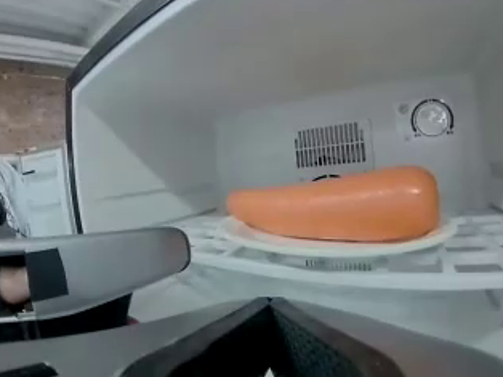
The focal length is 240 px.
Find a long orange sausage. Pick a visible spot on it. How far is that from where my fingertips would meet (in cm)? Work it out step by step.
Where the fingertips would meet: at (256, 295), depth: about 10.7 cm
Long orange sausage: at (333, 204), depth: about 15.4 cm
Forward = object depth - fingertip depth = 15.4 - 10.7 = 4.7 cm
Right of the fingertips: about 4.8 cm
Down from the fingertips: about -3.8 cm
Distance = sqrt(forward^2 + right^2 + down^2) = sqrt(4.7^2 + 4.8^2 + (-3.8)^2) = 7.7 cm
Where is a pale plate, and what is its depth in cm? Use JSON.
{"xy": [345, 247], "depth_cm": 14.8}
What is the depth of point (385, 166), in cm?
25.8
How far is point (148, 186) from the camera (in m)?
0.264
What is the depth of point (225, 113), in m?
0.305
